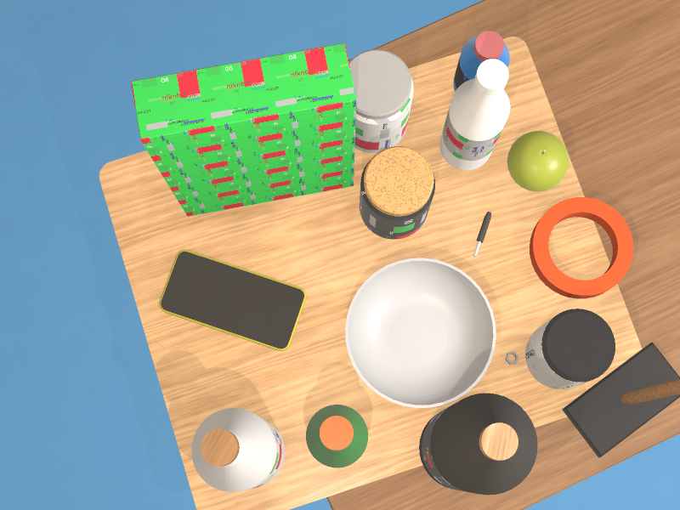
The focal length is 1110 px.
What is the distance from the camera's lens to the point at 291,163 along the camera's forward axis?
1.11m

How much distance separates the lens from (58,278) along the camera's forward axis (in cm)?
218.9

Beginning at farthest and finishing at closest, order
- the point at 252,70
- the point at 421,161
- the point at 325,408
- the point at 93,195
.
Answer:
the point at 93,195, the point at 421,161, the point at 325,408, the point at 252,70

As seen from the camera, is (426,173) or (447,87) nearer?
(426,173)

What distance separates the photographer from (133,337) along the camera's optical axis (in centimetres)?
216.6

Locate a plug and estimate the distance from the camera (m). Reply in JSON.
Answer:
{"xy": [483, 231], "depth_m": 1.235}

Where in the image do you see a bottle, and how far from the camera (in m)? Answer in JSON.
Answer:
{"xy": [337, 436], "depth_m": 0.972}

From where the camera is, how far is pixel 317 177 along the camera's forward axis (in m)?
1.19

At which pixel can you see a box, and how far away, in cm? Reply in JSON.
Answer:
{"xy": [252, 128], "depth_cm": 98.3}

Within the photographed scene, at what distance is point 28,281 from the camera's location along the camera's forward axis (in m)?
2.19

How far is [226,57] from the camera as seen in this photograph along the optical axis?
2275 millimetres

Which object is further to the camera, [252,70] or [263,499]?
[263,499]

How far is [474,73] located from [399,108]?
0.344ft

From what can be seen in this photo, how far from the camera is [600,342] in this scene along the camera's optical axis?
1109 millimetres

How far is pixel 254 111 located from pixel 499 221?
0.39m

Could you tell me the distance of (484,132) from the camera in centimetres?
111.8

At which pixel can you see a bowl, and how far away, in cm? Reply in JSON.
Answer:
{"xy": [420, 332], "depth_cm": 121.8}

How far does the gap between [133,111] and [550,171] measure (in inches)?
49.40

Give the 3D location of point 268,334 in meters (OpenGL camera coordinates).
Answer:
(-0.079, -0.087, -1.213)

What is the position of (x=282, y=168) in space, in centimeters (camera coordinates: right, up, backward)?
(-5.8, 8.8, -112.8)

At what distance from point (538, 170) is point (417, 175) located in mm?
151
